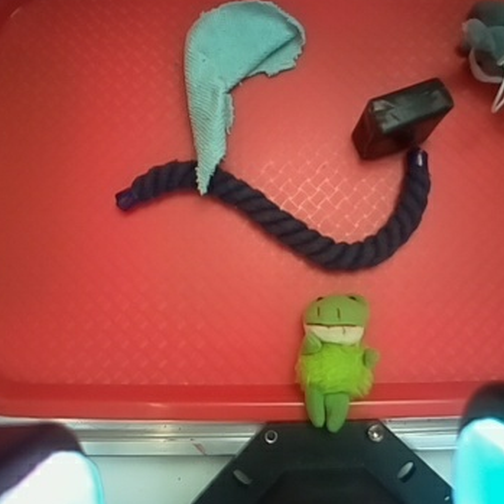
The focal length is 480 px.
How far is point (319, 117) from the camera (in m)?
0.310
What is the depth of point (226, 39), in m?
0.307
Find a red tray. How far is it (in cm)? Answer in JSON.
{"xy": [2, 328], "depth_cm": 28.9}
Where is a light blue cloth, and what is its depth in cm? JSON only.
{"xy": [231, 70], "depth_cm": 30.5}
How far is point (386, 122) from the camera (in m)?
0.269
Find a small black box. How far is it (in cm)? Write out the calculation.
Position in the image: (402, 117)
Opposite edges: (351, 137), (453, 102)
Span in pixels = √((453 - 351)² + (137 - 102)²) = 108 px
True span ≈ 6.4 cm
Distance from the camera = focal length · true span / span in pixels = 480 · 6.4 / 108 = 28.4 cm
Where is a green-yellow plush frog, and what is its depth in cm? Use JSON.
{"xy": [335, 350], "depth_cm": 26.3}
